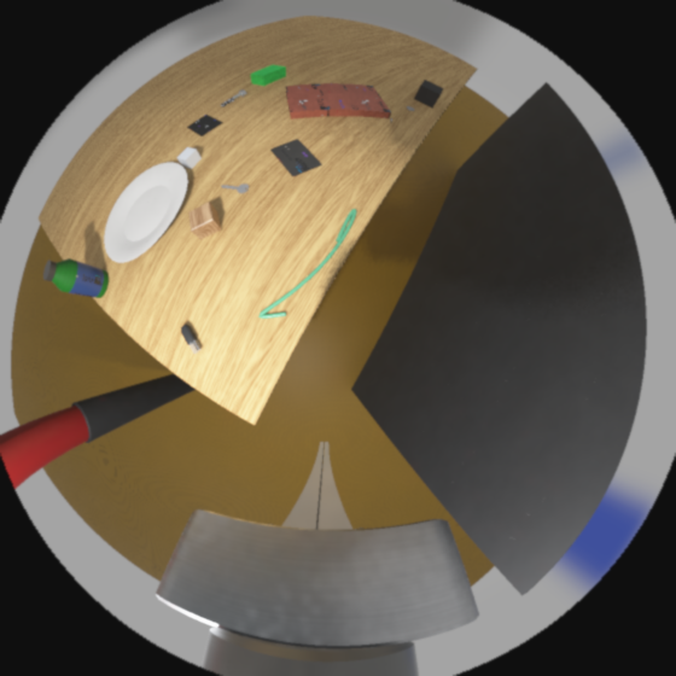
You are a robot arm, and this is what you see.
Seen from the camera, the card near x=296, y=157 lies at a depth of 27.3 centimeters.
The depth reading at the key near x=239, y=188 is 26.2 centimeters.
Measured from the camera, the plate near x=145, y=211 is 23.8 centimeters away.
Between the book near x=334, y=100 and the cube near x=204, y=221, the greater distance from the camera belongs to the book.
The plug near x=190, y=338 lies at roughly 24.7 centimeters from the camera.
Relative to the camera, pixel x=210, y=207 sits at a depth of 22.9 centimeters.
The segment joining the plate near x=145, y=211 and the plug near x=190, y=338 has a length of 26.4 centimeters.
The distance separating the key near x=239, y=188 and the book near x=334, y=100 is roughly 28.8 centimeters.
